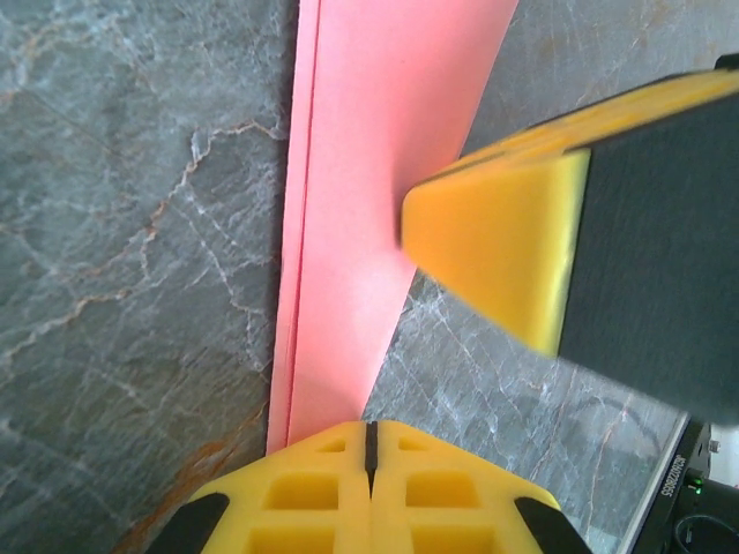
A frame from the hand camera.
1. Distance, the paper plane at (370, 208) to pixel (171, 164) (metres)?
0.041 metres
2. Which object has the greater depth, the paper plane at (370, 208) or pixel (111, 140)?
the paper plane at (370, 208)
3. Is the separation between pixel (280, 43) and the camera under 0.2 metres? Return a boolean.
true
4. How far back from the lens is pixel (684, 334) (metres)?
0.071 metres
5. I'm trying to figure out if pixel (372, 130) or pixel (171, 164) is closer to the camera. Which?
pixel (171, 164)
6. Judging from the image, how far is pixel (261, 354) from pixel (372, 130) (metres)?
0.049 metres
